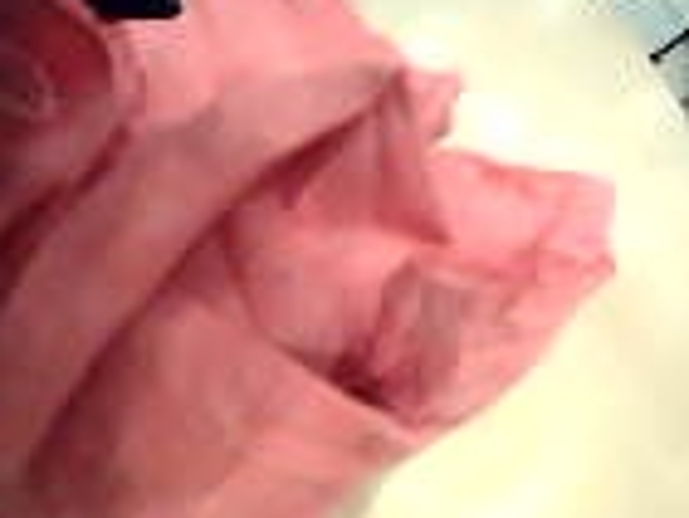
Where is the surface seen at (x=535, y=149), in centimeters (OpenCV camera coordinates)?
(9.6, -6.1, 17.2)

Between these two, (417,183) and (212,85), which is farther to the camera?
(212,85)

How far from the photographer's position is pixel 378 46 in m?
0.164

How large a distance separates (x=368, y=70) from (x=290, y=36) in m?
0.090

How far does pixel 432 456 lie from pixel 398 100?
0.146m

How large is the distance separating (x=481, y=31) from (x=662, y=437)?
0.899 ft

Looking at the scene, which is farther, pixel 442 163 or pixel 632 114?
pixel 632 114

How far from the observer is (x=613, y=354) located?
0.159 m

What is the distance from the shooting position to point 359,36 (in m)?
0.163

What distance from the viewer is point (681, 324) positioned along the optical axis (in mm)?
163

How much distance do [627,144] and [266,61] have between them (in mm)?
207

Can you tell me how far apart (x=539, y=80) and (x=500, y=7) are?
5.5 centimetres

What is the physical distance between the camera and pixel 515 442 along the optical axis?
15.2 centimetres

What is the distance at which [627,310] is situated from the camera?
16.3cm

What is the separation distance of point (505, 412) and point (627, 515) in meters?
0.125

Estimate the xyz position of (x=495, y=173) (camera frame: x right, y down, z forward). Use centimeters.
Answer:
(6.3, -3.8, 14.8)

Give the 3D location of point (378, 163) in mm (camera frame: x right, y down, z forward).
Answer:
(9, -27, 103)

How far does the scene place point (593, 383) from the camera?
157mm

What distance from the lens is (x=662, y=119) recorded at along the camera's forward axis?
18.3 cm

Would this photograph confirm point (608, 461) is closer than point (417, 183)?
No

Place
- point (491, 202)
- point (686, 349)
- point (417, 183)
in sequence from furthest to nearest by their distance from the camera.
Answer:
1. point (686, 349)
2. point (491, 202)
3. point (417, 183)

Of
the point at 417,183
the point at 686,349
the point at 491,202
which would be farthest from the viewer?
the point at 686,349

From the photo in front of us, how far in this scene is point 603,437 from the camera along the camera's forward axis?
15.3 cm
